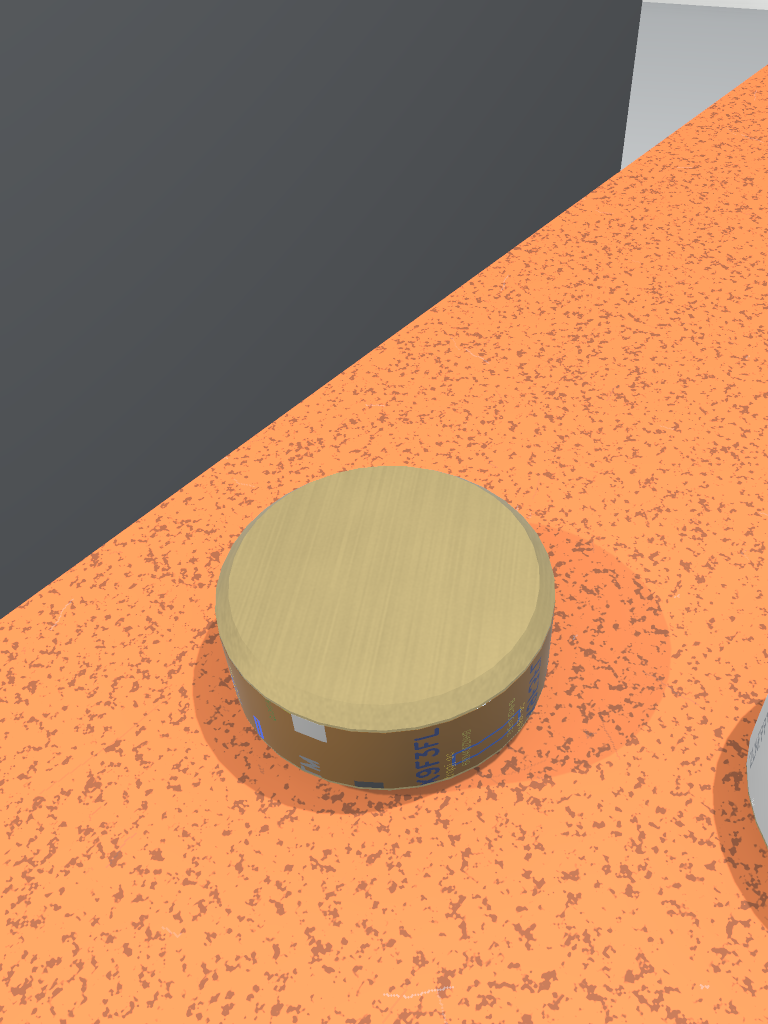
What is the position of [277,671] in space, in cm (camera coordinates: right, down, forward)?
(-2.4, 3.6, 22.0)

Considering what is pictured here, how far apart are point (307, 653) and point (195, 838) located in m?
0.053

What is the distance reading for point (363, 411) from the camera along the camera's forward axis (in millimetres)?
337

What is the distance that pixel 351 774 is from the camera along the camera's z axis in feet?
0.749

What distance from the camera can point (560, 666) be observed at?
0.850 feet

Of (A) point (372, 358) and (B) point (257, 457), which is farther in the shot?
(A) point (372, 358)

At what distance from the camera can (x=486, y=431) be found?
326 millimetres

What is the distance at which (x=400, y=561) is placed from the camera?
0.241 meters

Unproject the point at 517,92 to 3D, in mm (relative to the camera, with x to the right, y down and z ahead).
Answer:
(112, -353, 811)

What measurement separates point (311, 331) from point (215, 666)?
515 millimetres

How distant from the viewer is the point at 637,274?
387 millimetres

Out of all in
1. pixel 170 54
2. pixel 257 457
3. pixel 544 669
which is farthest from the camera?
pixel 170 54

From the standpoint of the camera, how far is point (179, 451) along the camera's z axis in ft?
2.278

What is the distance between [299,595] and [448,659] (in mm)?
41

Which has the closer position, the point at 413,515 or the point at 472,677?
the point at 472,677

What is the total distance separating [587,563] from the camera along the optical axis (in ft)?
0.930

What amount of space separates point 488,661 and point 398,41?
583 millimetres
